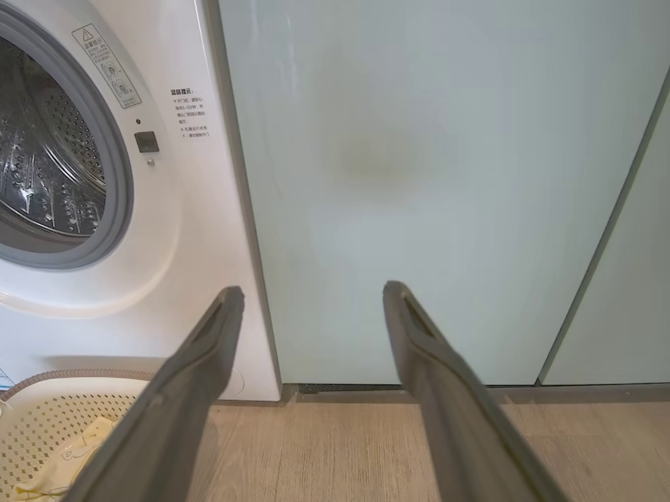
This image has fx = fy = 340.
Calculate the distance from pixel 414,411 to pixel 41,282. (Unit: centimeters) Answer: 64.9 centimeters.
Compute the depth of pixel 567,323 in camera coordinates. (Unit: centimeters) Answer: 49.4 centimeters.
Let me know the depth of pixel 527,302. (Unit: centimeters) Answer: 47.3 centimeters.
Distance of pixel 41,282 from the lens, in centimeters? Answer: 48.7 centimeters.
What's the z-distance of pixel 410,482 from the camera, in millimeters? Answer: 523 millimeters.
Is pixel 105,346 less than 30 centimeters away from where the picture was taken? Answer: No.
